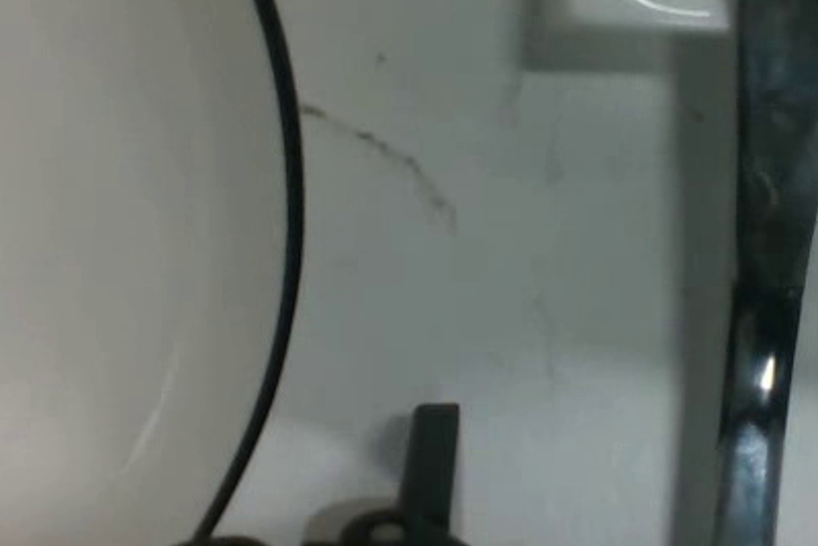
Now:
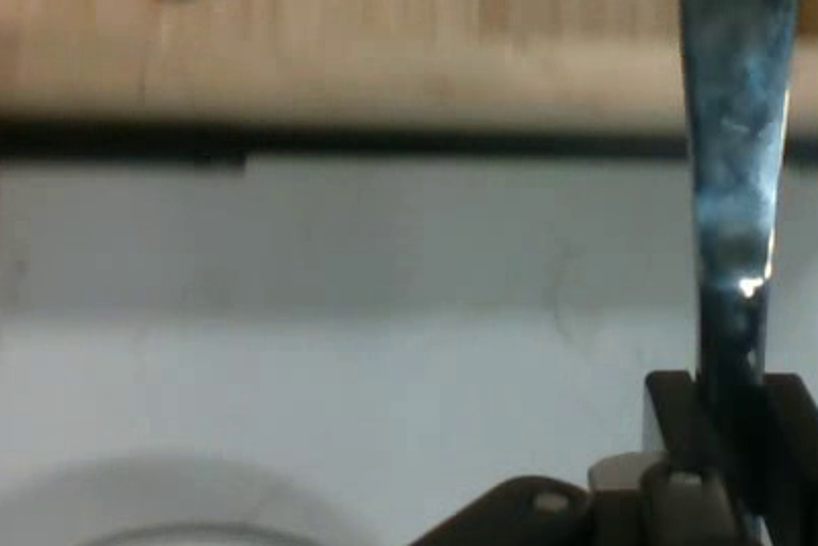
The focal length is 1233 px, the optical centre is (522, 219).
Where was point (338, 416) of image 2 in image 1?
out of view
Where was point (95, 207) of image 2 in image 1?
out of view
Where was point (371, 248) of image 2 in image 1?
out of view
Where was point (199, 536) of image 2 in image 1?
out of view
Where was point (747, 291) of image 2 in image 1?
moved
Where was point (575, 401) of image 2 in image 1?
out of view
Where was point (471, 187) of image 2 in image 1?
out of view
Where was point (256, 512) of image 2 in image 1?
out of view
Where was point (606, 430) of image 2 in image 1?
out of view
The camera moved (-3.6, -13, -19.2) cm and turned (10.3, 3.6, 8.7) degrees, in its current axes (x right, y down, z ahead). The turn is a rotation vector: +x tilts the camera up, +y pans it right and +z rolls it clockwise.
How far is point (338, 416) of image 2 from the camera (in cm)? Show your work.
Same point in image 1: out of view, so can't triangulate
Depth by eye ~ 37.4 cm
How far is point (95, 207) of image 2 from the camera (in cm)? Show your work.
Same point in image 1: out of view, so can't triangulate
Depth by eye ~ 37.0 cm
